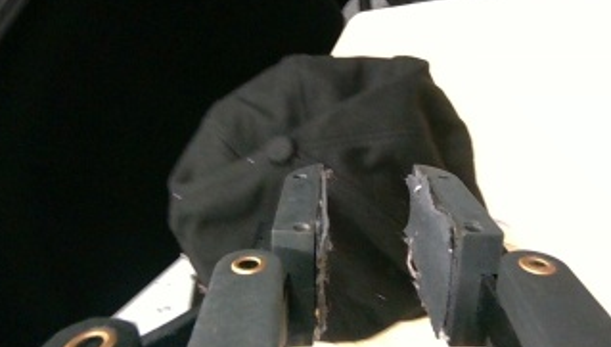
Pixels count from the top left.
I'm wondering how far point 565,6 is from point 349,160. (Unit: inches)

13.9

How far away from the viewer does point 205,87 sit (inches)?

49.3

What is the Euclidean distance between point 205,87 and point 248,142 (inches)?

40.1

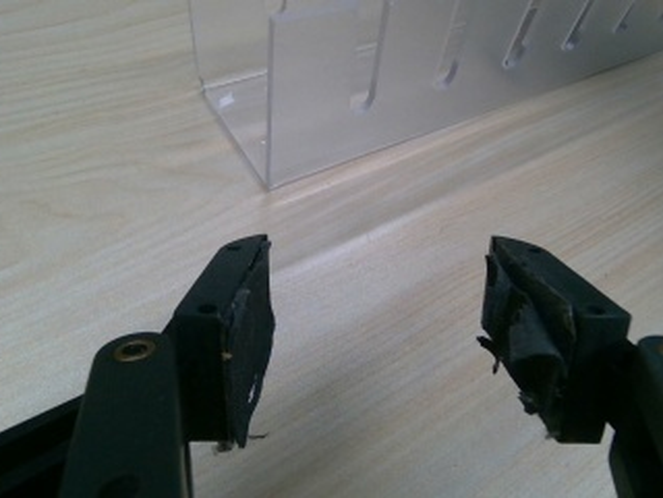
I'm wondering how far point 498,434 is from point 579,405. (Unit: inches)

2.6

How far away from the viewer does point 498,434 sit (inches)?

5.2

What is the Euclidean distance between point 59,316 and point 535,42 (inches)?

8.0

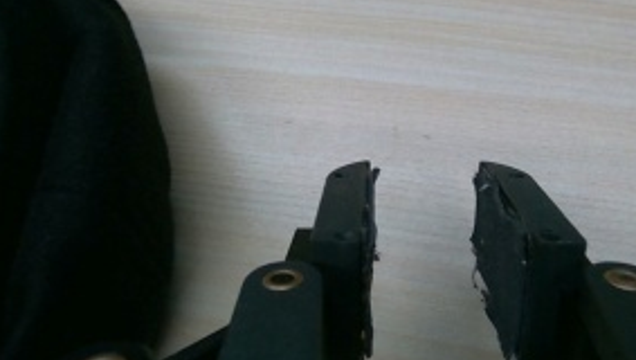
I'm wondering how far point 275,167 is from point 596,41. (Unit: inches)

4.4

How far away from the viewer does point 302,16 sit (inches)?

7.1

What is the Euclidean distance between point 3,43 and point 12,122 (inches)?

0.8

